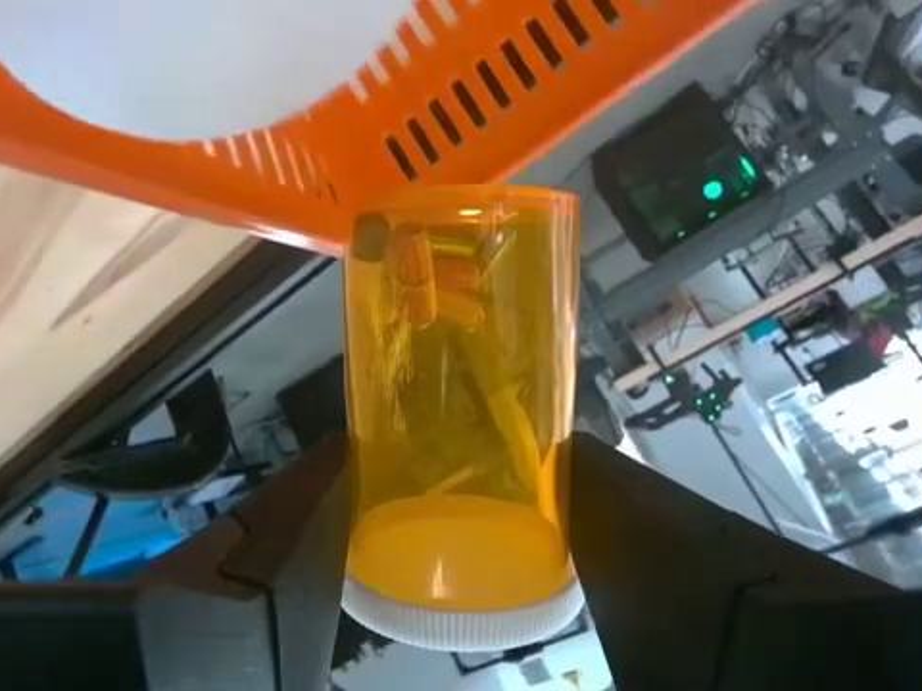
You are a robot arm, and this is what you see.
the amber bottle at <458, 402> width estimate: 3 centimeters.
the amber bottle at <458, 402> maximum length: 7 centimeters.
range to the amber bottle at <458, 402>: 9 centimeters.
